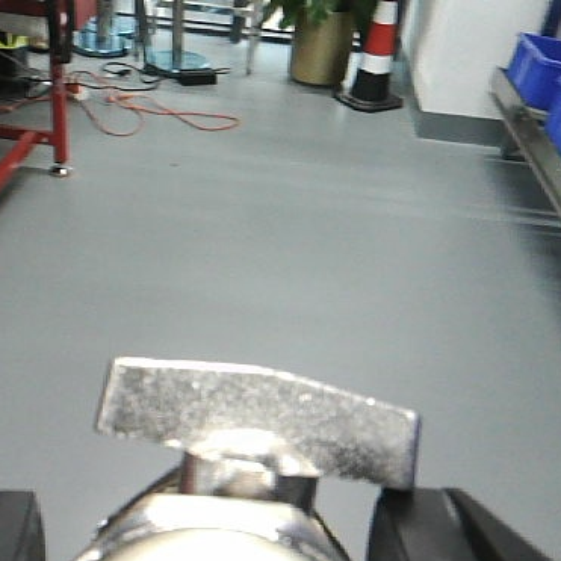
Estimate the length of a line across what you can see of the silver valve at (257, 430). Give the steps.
True size ≈ 2.0 cm
Edge pixels: (247, 498), (267, 370)
Size in pixels = √((267 − 247)² + (498 − 370)²) = 130 px
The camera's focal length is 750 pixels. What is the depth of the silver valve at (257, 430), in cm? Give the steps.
Distance from the camera = focal length × true size ÷ size in pixels = 750 × 2.0 ÷ 130 = 11.5 cm
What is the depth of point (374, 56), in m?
3.221
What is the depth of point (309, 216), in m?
2.484
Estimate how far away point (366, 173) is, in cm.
277.2
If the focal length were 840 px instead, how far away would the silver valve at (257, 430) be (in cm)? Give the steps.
Distance from the camera = focal length × true size ÷ size in pixels = 840 × 2.0 ÷ 130 = 12.9 cm
